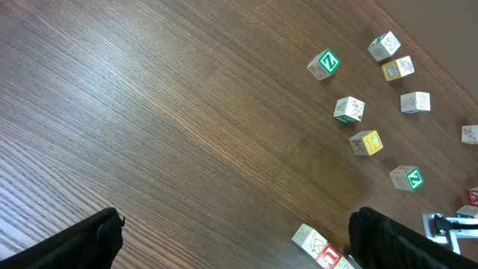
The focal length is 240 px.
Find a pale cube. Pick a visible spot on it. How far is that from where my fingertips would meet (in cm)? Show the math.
Where the fingertips would meet: pixel (236, 221), depth ≈ 9.5 cm
Pale cube: pixel (349, 107), depth ≈ 35.8 cm
Forward = object depth - fingertip depth = 35.8 - 9.5 = 26.3 cm
Right of the fingertips ≈ 16.4 cm
Down from the fingertips ≈ -7.5 cm
Distance = sqrt(forward^2 + right^2 + down^2) = sqrt(26.3^2 + 16.4^2 + (-7.5)^2) = 31.9 cm
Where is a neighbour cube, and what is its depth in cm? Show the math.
Location: (385, 44)
Opposite edges: (377, 37), (391, 55)
Apparent size = sqrt((391 - 377)^2 + (55 - 37)^2) = 23 px
Real size ≈ 3.6 cm
Distance = focal length * real size / apparent size = 240 * 3.6 / 23 = 37.6 cm
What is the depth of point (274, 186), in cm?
34.9
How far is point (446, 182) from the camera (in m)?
0.44
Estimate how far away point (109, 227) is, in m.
0.09
